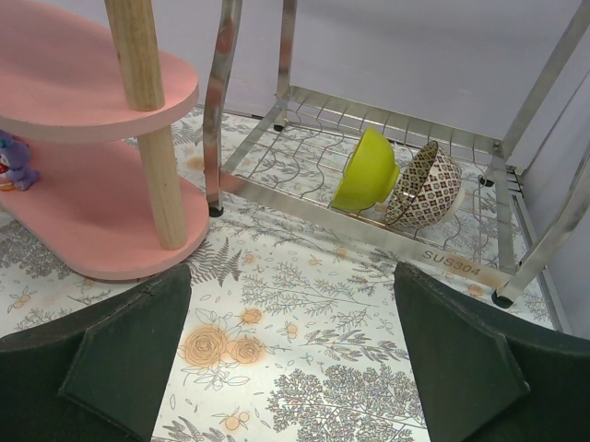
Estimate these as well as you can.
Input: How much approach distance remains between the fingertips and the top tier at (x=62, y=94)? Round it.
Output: Approx. 19 centimetres
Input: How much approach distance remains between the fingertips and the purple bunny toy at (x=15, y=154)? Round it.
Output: Approx. 25 centimetres
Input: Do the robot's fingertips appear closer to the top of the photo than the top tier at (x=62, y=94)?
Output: No
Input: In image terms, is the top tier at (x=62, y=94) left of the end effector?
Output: Yes
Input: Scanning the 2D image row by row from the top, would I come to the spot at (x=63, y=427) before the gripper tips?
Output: No
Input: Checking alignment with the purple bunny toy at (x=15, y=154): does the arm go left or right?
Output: Left
